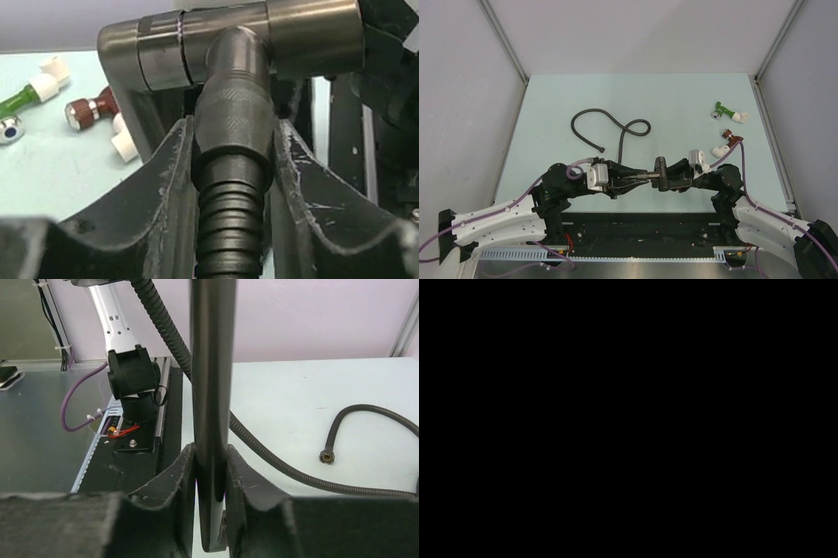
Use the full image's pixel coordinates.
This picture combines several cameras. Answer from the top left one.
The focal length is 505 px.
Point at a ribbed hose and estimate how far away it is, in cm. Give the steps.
Position in the image: (230, 277)
Opposite edges: (196, 265), (260, 269)
Span in the image = √((260 − 196)² + (269 − 265)²) = 64 px
Actual span ≈ 1.5 cm
Depth = focal length × actual span ÷ span in the image = 505 × 1.5 ÷ 64 = 11.8 cm
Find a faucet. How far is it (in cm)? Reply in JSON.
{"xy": [303, 32], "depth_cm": 17.0}
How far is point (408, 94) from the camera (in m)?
0.435
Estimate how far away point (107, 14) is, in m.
0.872
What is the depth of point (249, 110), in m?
0.132
